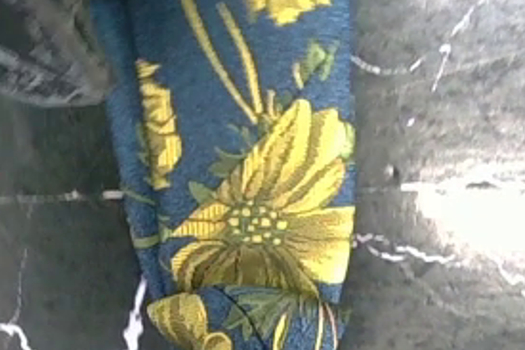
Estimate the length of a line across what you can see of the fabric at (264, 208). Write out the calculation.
True size ≈ 4.1 cm
Edges: (126, 212), (351, 206)
Size in pixels = √((351 - 126)² + (212 - 206)²) = 225 px
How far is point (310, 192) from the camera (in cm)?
12.7
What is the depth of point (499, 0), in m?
0.12
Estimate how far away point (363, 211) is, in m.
0.14
